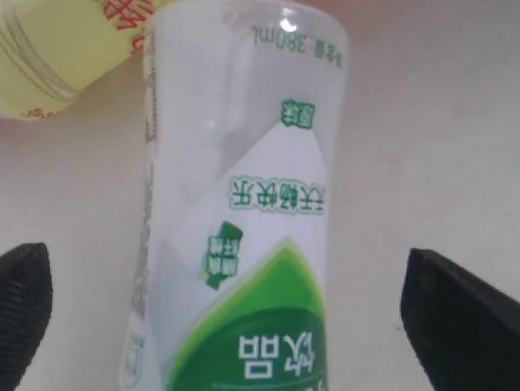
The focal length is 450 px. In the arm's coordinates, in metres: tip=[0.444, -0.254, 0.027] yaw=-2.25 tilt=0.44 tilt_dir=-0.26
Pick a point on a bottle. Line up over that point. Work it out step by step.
Bottle: at (228, 316)
Where the gripper would land: (234, 279)
Offset right in the image ≈ 0.000 m
Offset up in the image ≈ -0.006 m
Image right, in the arm's axes = (cos(yaw), sin(yaw)) = (cos(-2.25), sin(-2.25)) = (-0.628, -0.778)
Image up, in the arm's axes = (-sin(yaw), cos(yaw)) = (0.778, -0.628)
Move = offset right × image right + offset up × image up = 0.000 × (-0.628, -0.778) + (-0.006) × (0.778, -0.628) = (-0.005, 0.004) m
Target = tip + move = (0.444, -0.254) + (-0.005, 0.004) = (0.439, -0.250) m
Length of the move = √((-0.005)² + 0.004²) = 0.006 m
Lined up before moving (within 0.02 m)? 0.006 < 0.02, so yes
